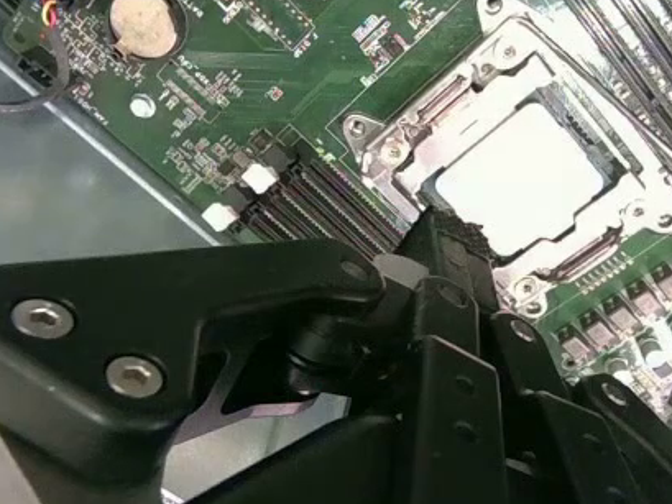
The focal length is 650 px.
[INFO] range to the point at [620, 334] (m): 0.239
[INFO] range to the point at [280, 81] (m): 0.211
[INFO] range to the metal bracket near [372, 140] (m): 0.213
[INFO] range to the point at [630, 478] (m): 0.087
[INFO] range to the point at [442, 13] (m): 0.193
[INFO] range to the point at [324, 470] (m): 0.078
